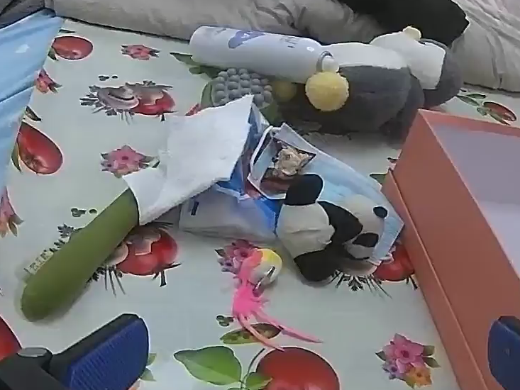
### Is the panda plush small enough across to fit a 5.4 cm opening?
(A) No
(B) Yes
(A) No

